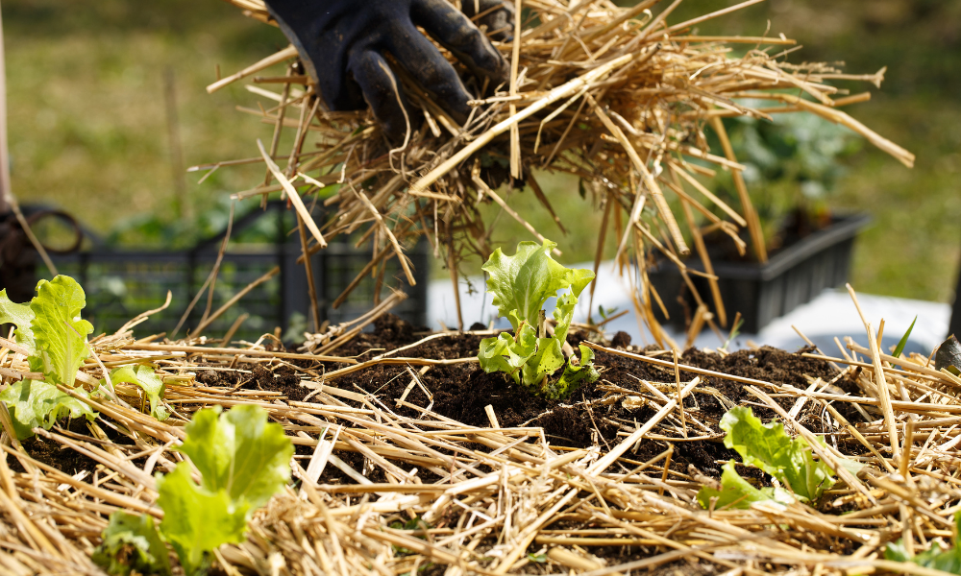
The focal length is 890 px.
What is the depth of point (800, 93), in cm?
73.0
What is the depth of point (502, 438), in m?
0.56
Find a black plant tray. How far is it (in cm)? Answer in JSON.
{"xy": [765, 279], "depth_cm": 125.1}
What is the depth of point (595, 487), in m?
0.51
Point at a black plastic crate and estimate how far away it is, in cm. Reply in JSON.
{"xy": [239, 268], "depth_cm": 125.0}
